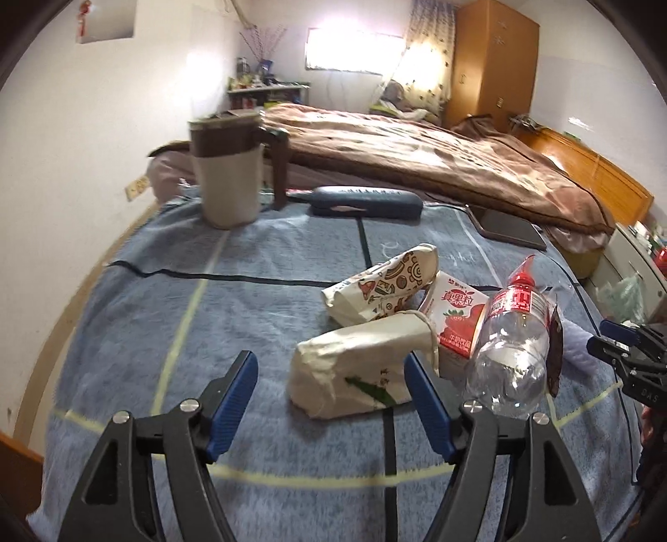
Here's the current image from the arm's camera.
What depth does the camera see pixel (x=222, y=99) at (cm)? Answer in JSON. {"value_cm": 168.8}
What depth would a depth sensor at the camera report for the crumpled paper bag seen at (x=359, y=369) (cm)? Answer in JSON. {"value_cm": 13.9}
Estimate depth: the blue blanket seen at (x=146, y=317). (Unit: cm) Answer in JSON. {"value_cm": 17.8}
